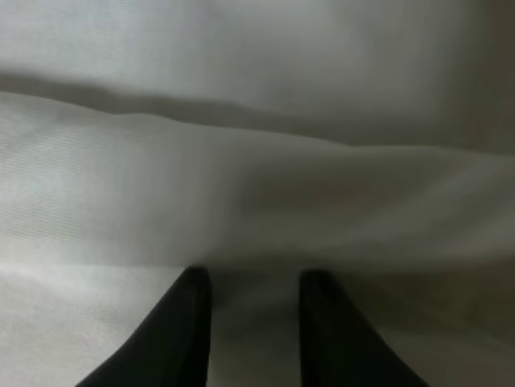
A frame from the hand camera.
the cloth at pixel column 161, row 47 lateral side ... Left.
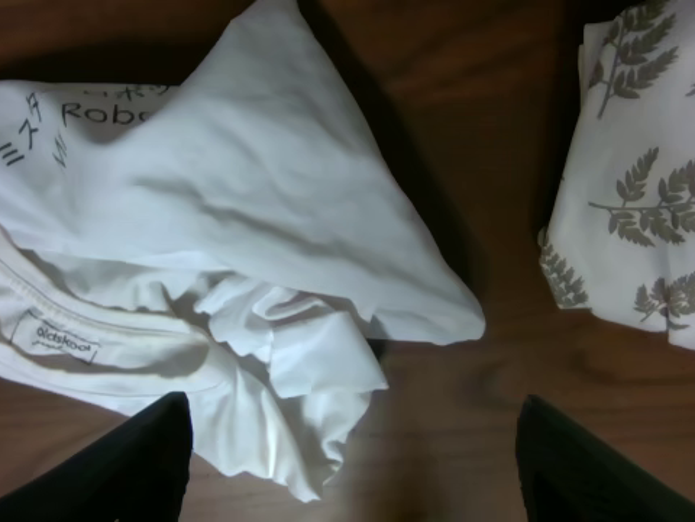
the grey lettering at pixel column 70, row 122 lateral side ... Left.
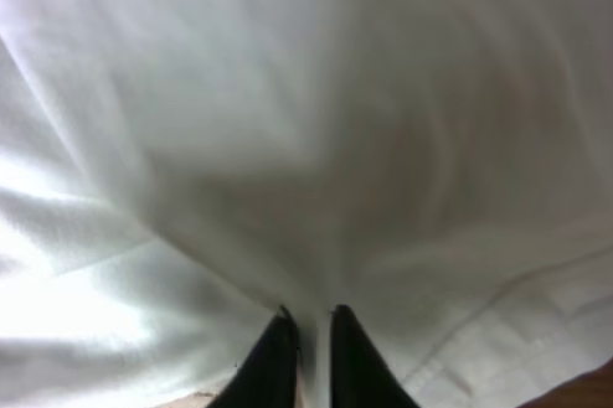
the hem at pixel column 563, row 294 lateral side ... Right.
